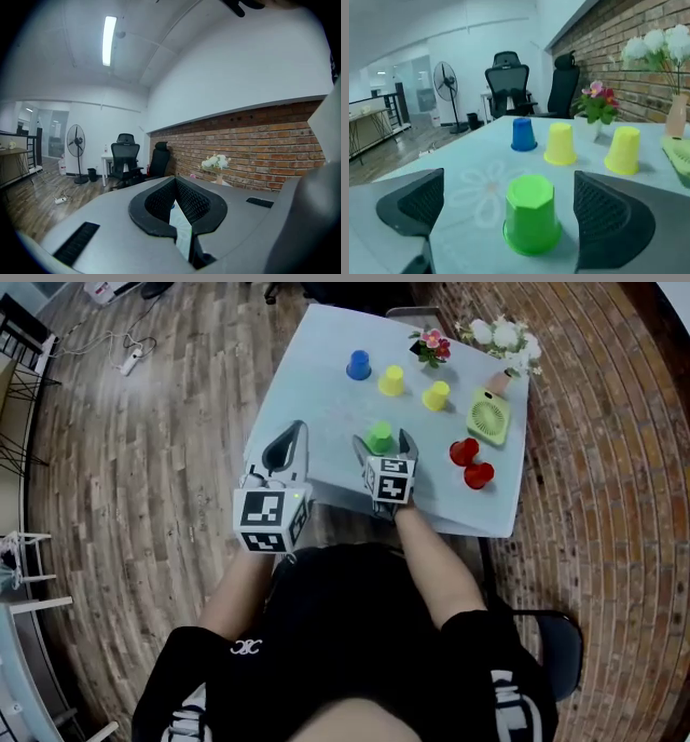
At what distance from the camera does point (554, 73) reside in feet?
4.603

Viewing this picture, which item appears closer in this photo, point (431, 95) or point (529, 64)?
point (529, 64)

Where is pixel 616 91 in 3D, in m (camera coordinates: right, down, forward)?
(0.651, -0.274, 0.731)

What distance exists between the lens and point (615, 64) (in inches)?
26.18

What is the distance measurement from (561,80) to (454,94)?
2075 millimetres

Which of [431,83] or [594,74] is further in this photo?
[431,83]

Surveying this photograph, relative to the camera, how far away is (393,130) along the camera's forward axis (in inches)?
98.55

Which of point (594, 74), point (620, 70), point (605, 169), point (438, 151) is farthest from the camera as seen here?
point (594, 74)

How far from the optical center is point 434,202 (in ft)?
0.226

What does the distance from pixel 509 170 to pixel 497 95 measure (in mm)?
1427

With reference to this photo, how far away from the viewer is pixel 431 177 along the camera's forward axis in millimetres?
67

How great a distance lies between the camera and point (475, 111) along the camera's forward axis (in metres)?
2.708

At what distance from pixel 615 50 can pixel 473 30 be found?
8.583 feet

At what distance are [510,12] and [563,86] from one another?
2.106m

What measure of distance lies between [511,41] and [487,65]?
26.80 inches

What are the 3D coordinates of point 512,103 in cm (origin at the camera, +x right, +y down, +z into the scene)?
(-8.2, -39.7, 154.8)

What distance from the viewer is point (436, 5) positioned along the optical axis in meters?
1.660

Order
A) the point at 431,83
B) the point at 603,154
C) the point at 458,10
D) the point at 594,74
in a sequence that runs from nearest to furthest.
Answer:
the point at 603,154 < the point at 594,74 < the point at 458,10 < the point at 431,83

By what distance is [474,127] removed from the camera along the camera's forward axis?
2630mm

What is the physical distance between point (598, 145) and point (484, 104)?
207.4 centimetres

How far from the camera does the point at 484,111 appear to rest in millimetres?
2213

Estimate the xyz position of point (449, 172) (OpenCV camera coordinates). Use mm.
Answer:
(-156, 85, 276)
